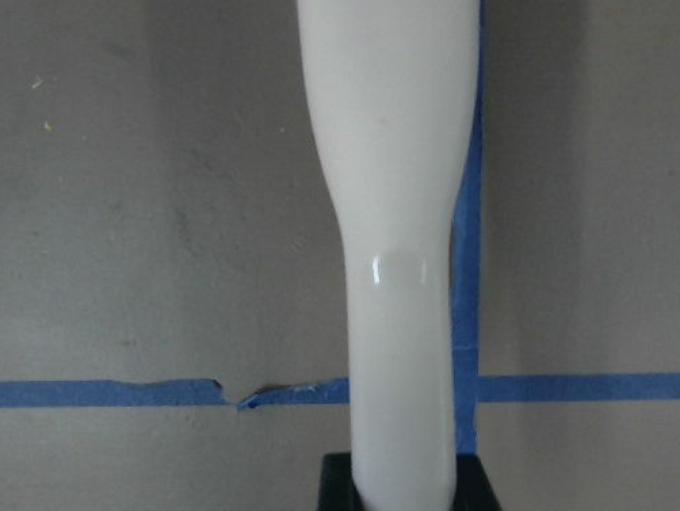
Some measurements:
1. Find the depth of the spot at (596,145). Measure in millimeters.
Around 196 mm.
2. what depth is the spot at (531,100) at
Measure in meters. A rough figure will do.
It's roughly 0.19 m from the lens.
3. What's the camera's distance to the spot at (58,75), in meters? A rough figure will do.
It's 0.20 m away.
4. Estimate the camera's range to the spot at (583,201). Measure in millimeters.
It's 200 mm away.
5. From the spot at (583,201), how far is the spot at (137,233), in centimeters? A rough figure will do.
The distance is about 15 cm.
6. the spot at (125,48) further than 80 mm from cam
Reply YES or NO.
YES
